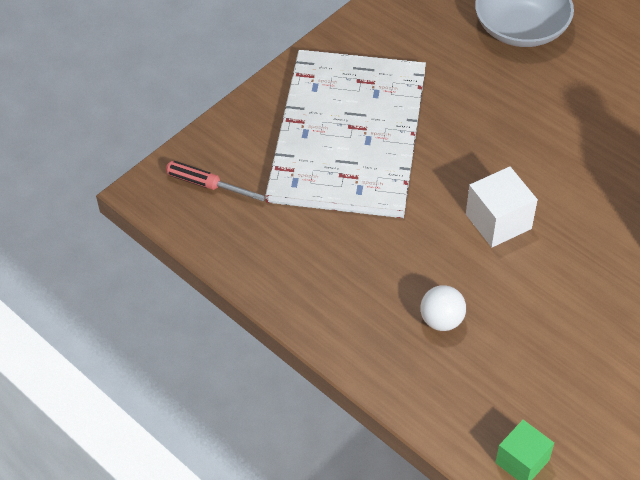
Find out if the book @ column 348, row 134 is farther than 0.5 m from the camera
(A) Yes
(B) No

A

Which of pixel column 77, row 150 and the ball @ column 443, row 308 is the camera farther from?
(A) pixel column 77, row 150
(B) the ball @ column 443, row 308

A

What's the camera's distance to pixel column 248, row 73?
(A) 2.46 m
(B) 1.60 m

A

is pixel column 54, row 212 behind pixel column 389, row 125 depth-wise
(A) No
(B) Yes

B

